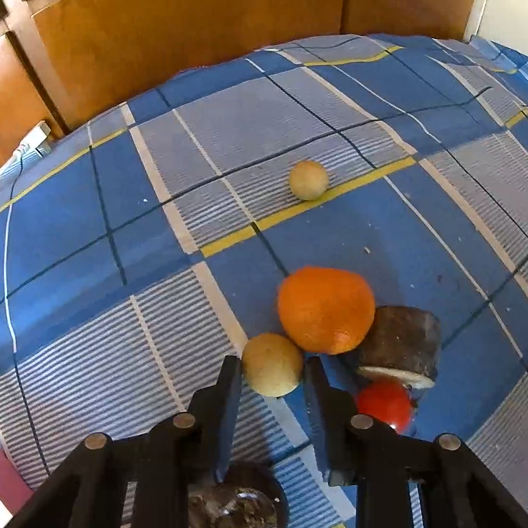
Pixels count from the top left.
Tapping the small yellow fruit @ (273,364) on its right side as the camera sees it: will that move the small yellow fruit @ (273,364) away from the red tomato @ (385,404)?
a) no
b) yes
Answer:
b) yes
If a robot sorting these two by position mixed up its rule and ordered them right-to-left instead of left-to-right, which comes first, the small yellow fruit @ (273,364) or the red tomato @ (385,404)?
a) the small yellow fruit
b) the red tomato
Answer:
b) the red tomato
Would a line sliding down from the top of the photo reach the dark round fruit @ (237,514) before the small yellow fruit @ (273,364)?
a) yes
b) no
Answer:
b) no
